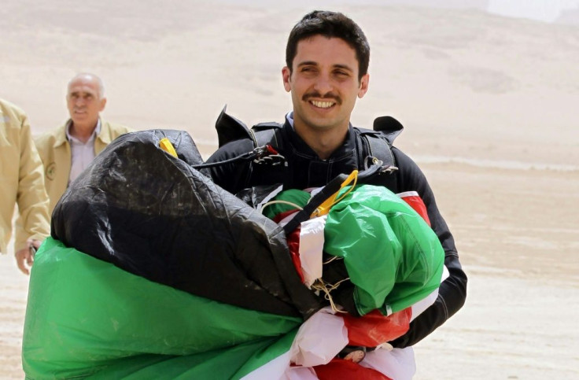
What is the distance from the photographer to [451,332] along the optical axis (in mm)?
8234

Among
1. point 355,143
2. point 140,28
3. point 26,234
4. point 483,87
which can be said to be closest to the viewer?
point 355,143

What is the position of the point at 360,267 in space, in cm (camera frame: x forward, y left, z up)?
(247, -18, -19)

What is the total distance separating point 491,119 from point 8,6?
41.7 meters

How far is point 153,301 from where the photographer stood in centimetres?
261

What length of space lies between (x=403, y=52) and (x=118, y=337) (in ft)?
201

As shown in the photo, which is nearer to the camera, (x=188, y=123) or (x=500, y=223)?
(x=500, y=223)

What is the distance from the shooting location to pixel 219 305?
2.62 metres

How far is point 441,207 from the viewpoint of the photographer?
16562 millimetres

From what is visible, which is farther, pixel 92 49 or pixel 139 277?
pixel 92 49

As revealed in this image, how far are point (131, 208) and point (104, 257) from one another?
15 centimetres

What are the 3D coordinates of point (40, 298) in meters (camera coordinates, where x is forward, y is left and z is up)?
(2.77, 0.69, -0.30)

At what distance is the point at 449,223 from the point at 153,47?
46.9 metres

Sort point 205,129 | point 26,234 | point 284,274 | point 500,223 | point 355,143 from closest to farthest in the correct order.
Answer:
point 284,274, point 355,143, point 26,234, point 500,223, point 205,129

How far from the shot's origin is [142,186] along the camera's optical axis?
2.70m

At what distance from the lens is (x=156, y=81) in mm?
47625

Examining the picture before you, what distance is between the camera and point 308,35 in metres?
3.06

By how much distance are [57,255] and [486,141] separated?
32.7 metres

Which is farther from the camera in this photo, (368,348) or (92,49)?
(92,49)

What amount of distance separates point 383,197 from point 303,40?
2.32ft

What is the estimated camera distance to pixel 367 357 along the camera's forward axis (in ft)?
9.31

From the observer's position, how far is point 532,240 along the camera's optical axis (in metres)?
14.3

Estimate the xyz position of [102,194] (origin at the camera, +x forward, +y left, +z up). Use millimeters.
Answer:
(2738, 516, -13)
